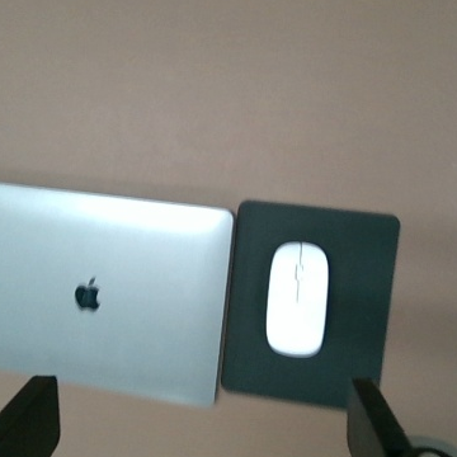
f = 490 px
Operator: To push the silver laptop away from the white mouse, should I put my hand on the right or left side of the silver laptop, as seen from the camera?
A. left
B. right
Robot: B
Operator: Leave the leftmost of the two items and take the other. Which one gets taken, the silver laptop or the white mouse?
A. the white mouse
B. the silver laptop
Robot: A
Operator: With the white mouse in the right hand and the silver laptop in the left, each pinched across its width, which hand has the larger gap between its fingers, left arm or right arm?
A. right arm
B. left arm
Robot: B
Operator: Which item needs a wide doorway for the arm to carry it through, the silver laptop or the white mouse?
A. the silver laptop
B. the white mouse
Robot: A
